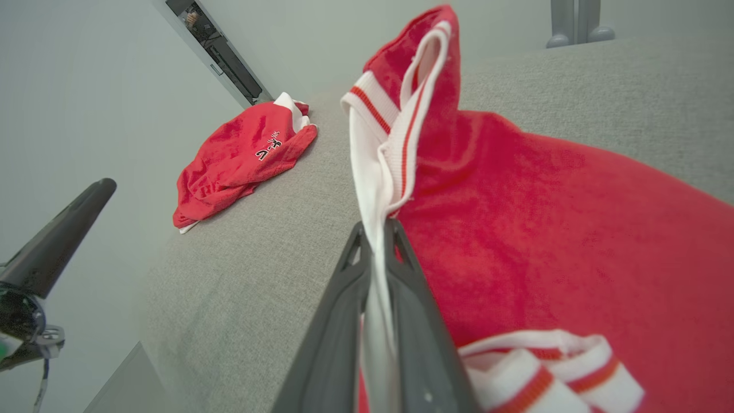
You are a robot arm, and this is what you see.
The camera sees the surface at column 549, row 254 at a depth of 0.153 m.
Measured from the camera, the surface at column 518, row 110 is 0.245 m away.
Taking the surface at column 305, row 253 as the reference, the surface at column 264, row 231 is farther away by 0.054 m.
The estimated depth of the surface at column 198, row 232 from the camera is 0.396 m.
